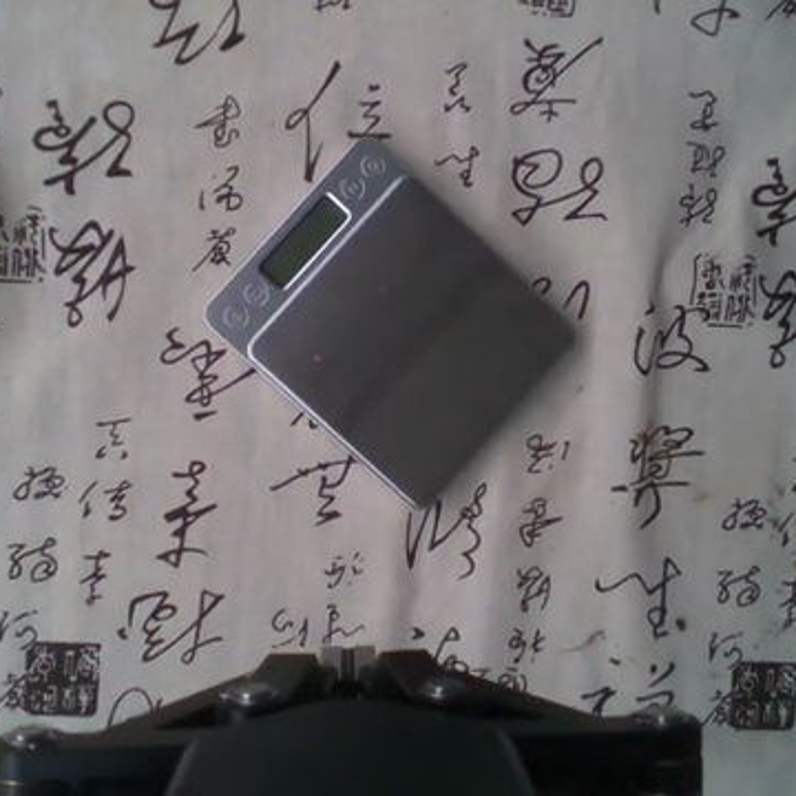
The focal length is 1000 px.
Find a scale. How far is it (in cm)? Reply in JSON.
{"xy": [372, 310], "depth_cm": 41.0}
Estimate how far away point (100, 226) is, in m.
0.410
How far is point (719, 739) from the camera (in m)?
0.441
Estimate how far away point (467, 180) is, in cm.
42.4
